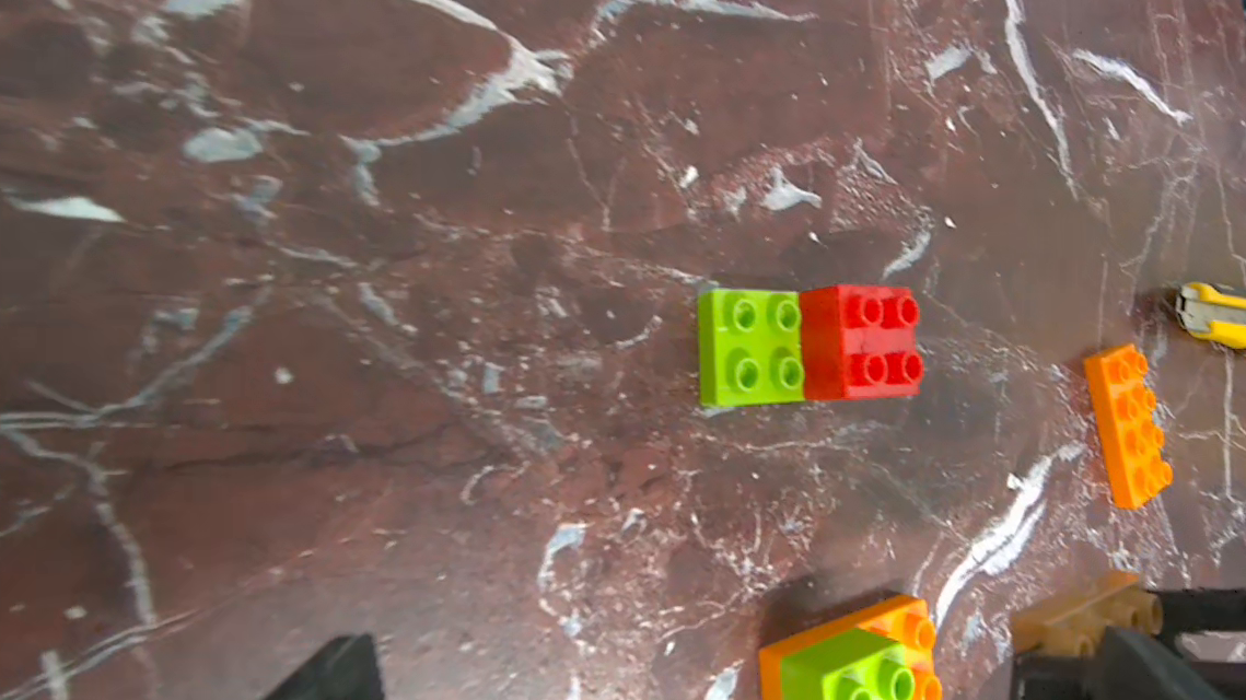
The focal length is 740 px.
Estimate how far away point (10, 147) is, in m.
0.138
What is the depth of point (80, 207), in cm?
14.3
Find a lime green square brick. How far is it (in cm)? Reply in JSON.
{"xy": [747, 319], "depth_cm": 21.8}
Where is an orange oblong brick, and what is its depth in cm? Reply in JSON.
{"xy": [1119, 370], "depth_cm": 33.3}
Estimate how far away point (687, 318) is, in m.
0.219
